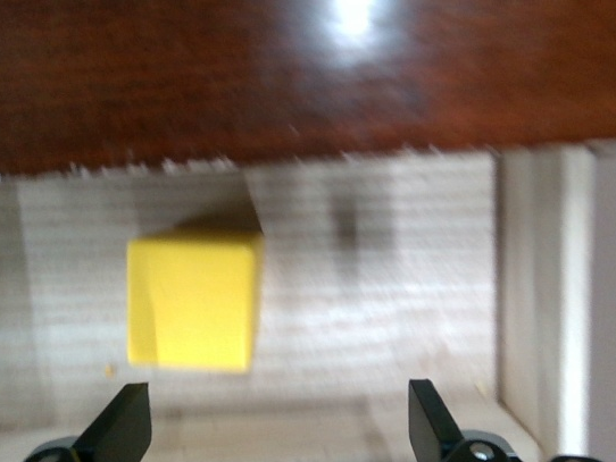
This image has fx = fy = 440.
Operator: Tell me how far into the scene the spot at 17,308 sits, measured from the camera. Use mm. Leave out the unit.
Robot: 221
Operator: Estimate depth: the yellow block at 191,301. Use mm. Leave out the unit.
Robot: 170
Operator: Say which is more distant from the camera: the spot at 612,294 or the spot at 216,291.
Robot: spot at 612,294
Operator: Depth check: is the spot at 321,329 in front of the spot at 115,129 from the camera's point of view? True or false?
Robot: False.
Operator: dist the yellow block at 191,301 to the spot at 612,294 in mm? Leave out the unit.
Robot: 211
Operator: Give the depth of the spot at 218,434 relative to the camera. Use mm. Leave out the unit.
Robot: 212
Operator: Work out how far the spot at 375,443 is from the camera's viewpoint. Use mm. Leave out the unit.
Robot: 203
